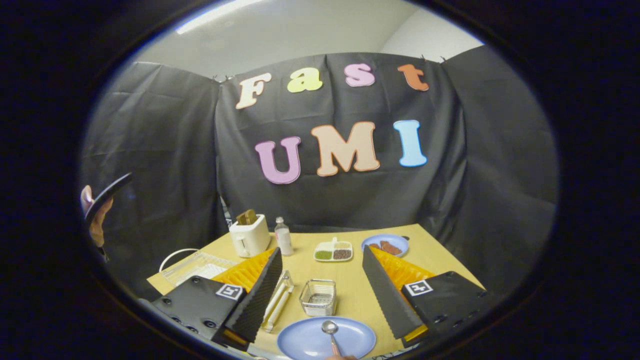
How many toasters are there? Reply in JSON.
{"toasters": 1}

How much depth separates the small bottle seen at (284, 235) from the spot at pixel (451, 222)? Give it in inches. Tell me briefly.
Close to 6.4 in.

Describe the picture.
A fisheye view shows a gripper over a wooden table with a toaster, a bottle, blue plates, a divided dish and a spoon, in front of a black cloth with colorful letters.

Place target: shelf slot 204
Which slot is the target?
The target is shelf slot 204.

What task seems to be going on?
Preparing or serving food

